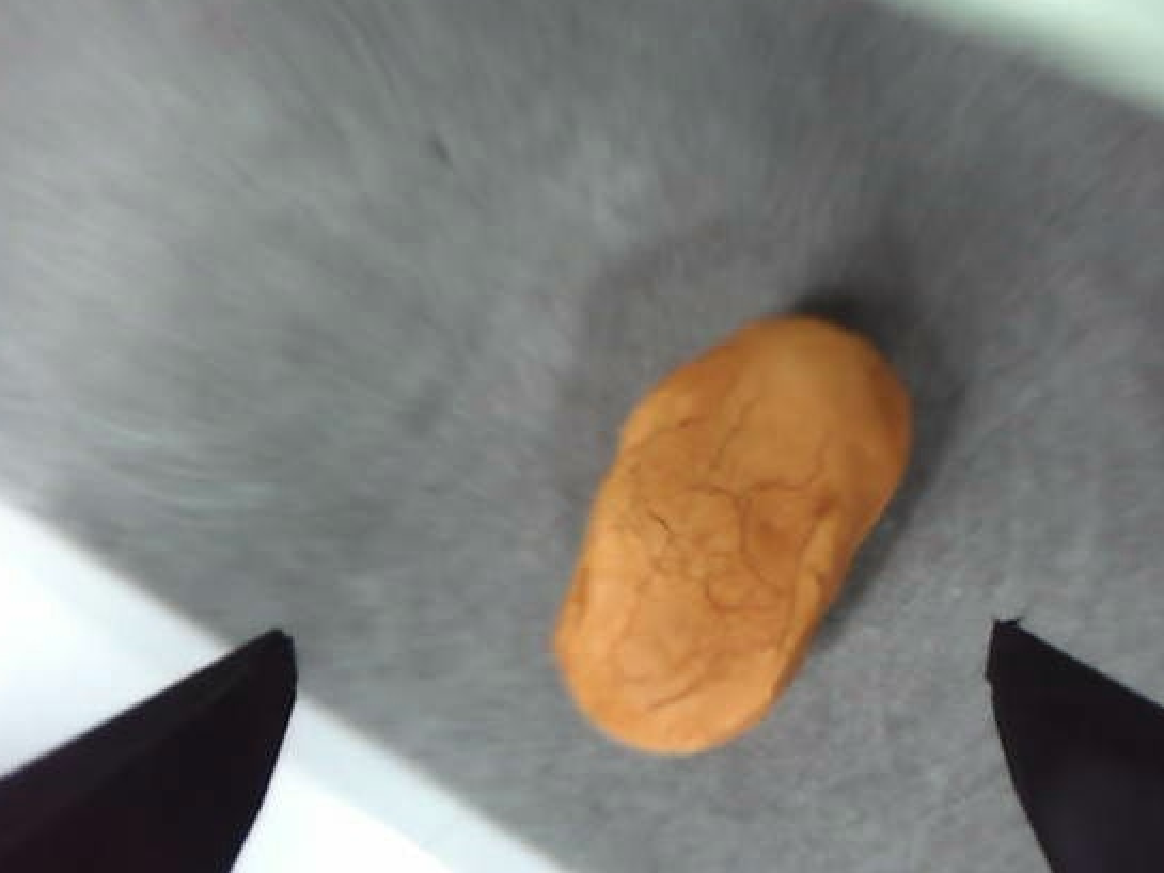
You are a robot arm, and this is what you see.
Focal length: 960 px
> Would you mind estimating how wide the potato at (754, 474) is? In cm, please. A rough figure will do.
Probably around 5 cm.
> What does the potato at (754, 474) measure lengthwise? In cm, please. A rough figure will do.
I'd put the potato at (754, 474) at 9 cm.
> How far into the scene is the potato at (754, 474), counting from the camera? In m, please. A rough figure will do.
About 0.17 m.
